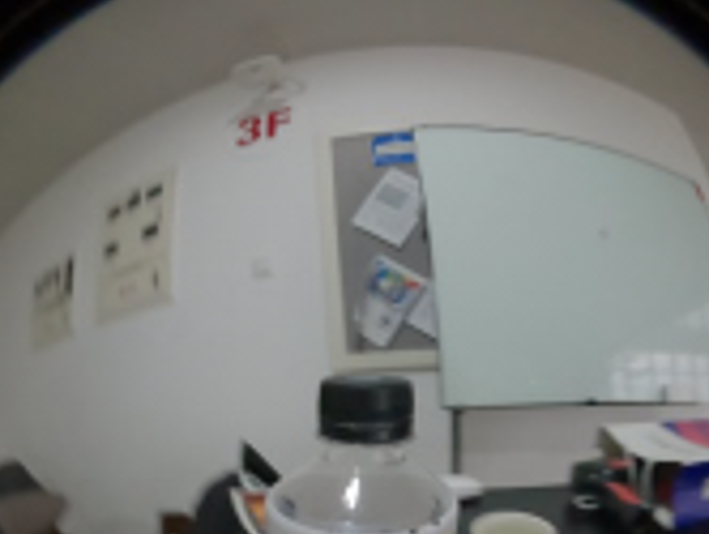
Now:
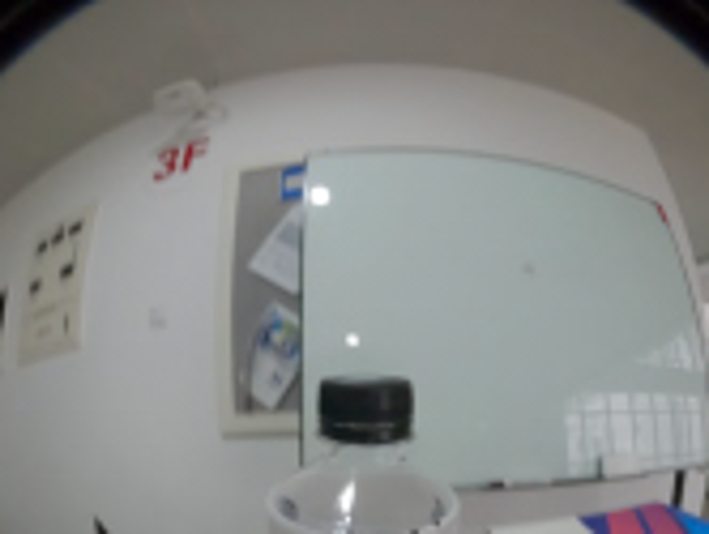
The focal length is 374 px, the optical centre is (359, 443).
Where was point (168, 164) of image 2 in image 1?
[251, 131]
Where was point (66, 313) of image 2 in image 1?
[154, 270]
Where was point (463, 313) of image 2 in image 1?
[559, 266]
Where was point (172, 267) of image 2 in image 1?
[273, 223]
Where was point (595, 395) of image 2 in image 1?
[658, 336]
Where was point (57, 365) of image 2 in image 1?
[147, 319]
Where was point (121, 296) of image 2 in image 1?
[219, 251]
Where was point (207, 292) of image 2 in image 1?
[311, 245]
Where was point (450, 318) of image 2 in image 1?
[549, 269]
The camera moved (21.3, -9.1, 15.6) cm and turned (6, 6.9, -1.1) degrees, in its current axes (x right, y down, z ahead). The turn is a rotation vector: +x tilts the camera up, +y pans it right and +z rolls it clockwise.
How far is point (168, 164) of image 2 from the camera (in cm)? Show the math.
Match in image 1: (251, 131)
Lens distortion: too large to triangulate
Depth by eye: about 108.8 cm
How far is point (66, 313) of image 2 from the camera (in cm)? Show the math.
Match in image 1: (154, 270)
Lens distortion: too large to triangulate
Depth by eye: about 118.2 cm
